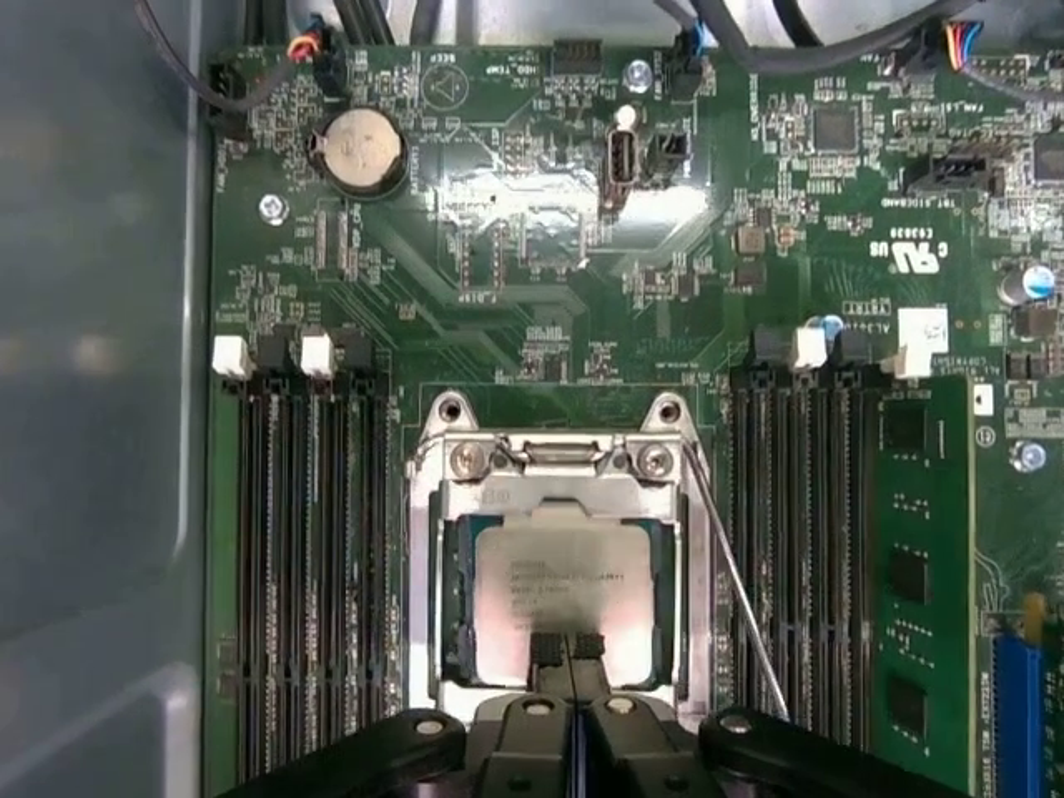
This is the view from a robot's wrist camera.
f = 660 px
(1) Does a 56mm opening suffice to grasp the coin battery at (x=361, y=153) across its width?
[a] No
[b] Yes
Solution: b
(2) i need the depth for the cpu cover at (x=557, y=496)
[a] 161mm
[b] 254mm
Solution: a
